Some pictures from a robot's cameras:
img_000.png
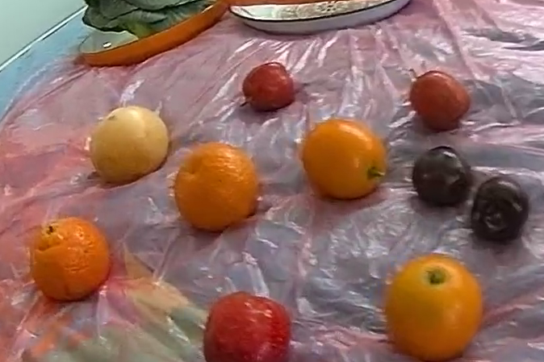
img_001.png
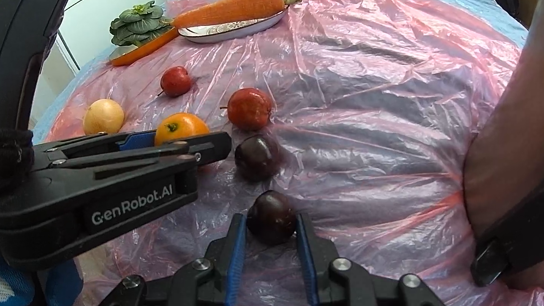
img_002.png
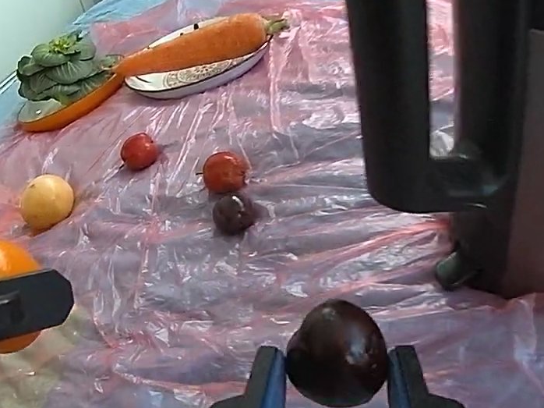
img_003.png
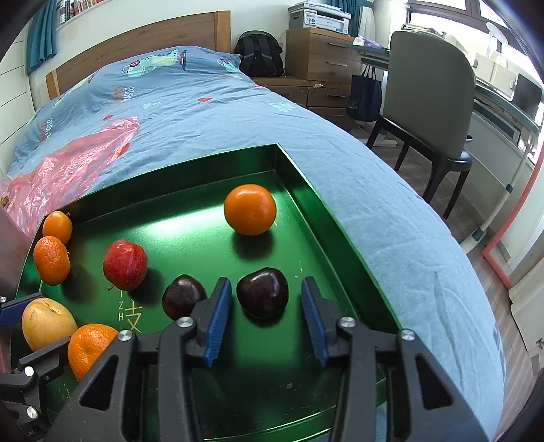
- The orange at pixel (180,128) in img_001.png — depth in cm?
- 13.7 cm.
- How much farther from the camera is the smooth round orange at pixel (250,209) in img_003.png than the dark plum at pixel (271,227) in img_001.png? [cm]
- 2.4 cm.
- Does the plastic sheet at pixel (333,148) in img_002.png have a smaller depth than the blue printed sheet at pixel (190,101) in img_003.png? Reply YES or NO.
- YES.
